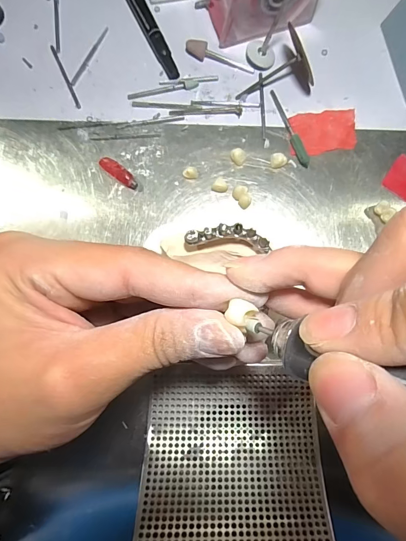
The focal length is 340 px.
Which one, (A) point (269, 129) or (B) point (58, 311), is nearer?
(B) point (58, 311)

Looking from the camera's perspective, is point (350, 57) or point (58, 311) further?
point (350, 57)

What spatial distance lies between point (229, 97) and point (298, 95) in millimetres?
45

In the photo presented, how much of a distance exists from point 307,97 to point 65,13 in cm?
16.5

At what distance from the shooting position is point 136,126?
0.229 m

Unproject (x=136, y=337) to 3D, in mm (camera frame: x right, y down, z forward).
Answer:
(-23, 24, 121)

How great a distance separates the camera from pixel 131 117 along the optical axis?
0.230m

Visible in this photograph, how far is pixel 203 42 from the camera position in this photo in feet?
0.742

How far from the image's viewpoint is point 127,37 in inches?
9.34

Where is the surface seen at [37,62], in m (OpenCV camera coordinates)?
(-0.104, -0.132, 0.237)

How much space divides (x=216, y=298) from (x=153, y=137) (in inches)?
5.84

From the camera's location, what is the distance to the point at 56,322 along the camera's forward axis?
123 millimetres

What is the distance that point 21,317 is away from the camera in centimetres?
11.9

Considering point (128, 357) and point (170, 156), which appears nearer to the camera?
point (128, 357)

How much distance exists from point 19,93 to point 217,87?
127 millimetres

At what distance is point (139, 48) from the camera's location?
0.235m

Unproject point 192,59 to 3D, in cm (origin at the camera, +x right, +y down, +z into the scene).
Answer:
(-0.6, -13.5, 23.1)

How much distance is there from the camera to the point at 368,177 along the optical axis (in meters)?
0.217

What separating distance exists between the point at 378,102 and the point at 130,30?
16.8 centimetres

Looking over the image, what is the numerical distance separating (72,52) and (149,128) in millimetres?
69

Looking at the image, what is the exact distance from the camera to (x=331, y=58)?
0.751ft
